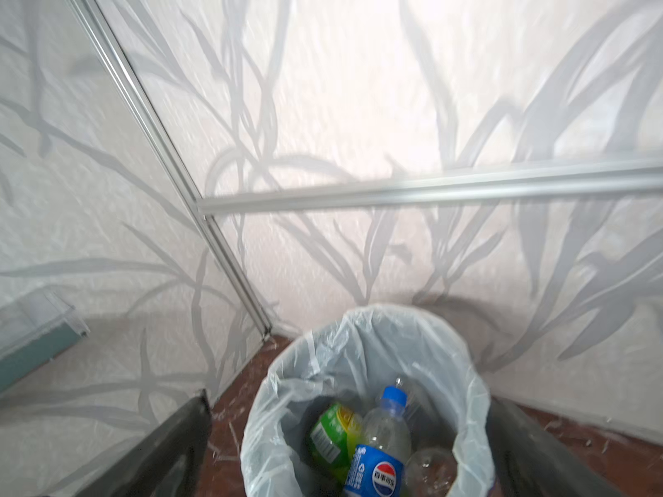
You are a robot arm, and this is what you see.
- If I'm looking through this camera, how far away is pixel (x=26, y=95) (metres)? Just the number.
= 0.495
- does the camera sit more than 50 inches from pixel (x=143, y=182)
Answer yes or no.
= No.
